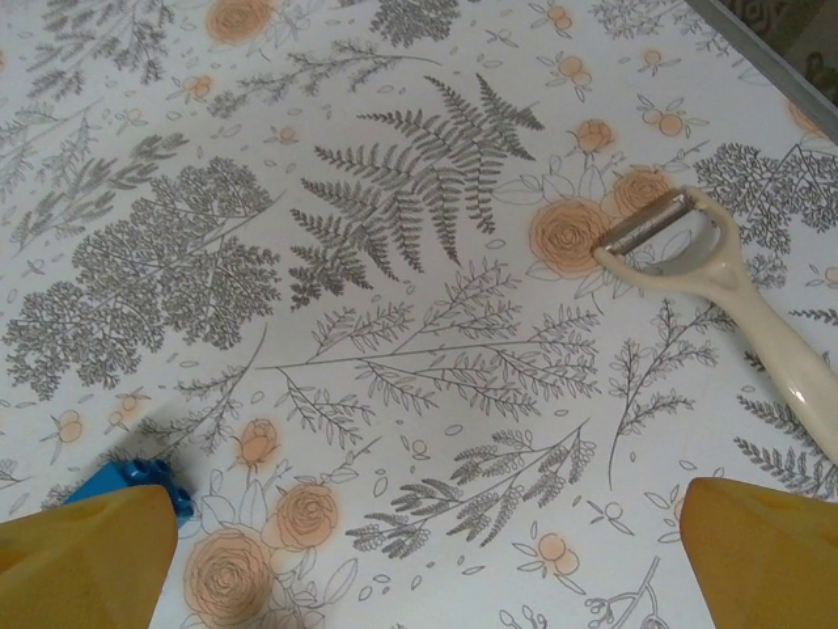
The peeler seen at column 804, row 379 to the right of the gripper? Answer in JSON.
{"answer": true}
In the camera view, which way is the peeler seen at column 804, row 379 from the blue lego seen at column 121, row 475: left or right? Answer in JSON.
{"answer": "right"}
To head to the blue lego seen at column 121, row 475, should the peeler seen at column 804, row 379 move down or up in the image? Answer in JSON.
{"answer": "down"}
After the gripper moves 200 millimeters in its pointing direction, are the fingertips short of the point level with the peeler seen at column 804, row 379? Answer in JSON.
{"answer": false}
